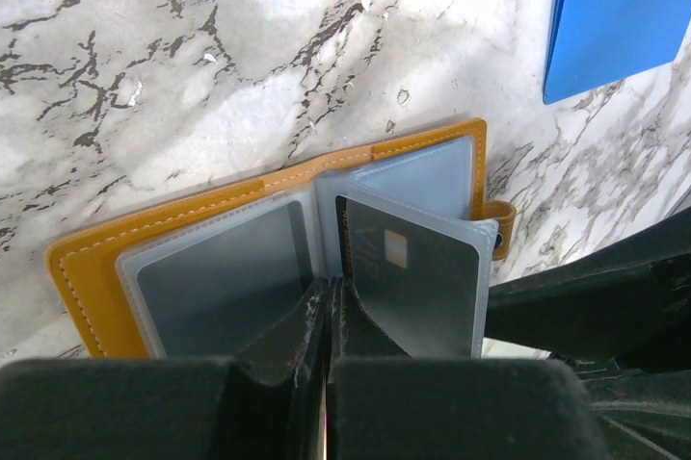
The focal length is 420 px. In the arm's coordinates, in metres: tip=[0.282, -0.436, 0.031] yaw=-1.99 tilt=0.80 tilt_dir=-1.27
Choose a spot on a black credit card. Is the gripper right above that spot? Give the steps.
Black credit card: pixel (418, 277)
Going straight down, the gripper lands at: (314, 274)
Gap right in the image ~ 0.004 m
Gap up in the image ~ 0.017 m
Image right, in the arm's axes = (cos(yaw), sin(yaw)) = (cos(-1.99), sin(-1.99)) = (-0.407, -0.913)
Image up, in the arm's axes = (-sin(yaw), cos(yaw)) = (0.913, -0.407)
Move = gap right * image right + gap up * image up = 0.004 * (-0.407, -0.913) + 0.017 * (0.913, -0.407) = (0.014, -0.011) m
New position = tip + move = (0.282, -0.436) + (0.014, -0.011) = (0.296, -0.447) m
Length of the move = sqrt(0.014**2 + (-0.011)**2) = 0.018 m
Lined up (within 0.02 m)? 0.018 < 0.02, so yes
